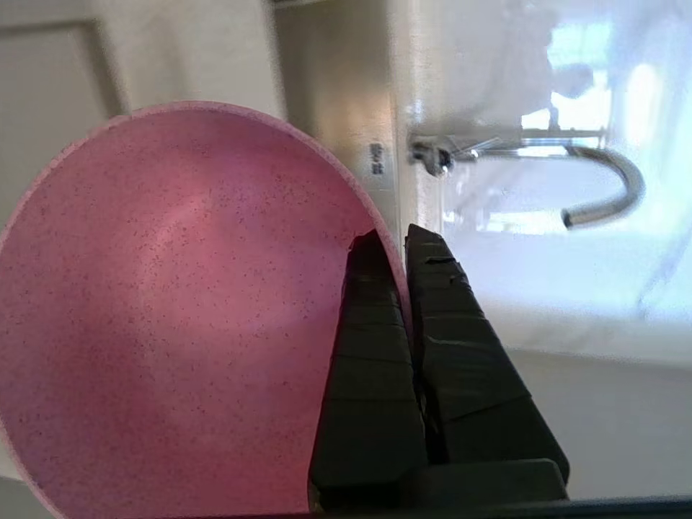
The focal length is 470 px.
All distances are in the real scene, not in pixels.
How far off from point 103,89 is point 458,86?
639 millimetres

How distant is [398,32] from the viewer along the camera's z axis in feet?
2.471

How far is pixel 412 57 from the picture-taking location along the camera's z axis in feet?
2.552

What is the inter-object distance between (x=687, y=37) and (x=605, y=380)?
0.551 meters

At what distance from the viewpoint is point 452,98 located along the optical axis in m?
0.786

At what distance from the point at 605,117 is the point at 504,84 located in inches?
6.49

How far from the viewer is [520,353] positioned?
0.886 m

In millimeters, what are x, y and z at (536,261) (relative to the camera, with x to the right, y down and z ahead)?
(357, 4, 859)

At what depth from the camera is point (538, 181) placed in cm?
79.8

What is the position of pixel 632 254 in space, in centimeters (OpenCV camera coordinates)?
(49.4, -0.9, 78.2)

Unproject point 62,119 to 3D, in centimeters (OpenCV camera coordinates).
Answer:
(-16.5, -8.2, 27.7)

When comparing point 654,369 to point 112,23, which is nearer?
point 112,23

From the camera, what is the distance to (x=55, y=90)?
0.878 ft

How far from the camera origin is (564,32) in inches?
27.20

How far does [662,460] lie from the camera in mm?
644

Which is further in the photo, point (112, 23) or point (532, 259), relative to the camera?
point (532, 259)

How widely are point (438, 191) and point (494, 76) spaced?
0.217m

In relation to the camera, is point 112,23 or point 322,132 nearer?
point 112,23

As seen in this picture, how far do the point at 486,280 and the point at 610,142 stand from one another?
0.326 metres

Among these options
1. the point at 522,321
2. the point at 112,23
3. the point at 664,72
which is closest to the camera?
the point at 112,23

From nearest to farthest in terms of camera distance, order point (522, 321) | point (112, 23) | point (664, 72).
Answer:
point (112, 23)
point (664, 72)
point (522, 321)

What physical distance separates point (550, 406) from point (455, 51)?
604 mm

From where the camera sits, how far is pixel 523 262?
870 millimetres
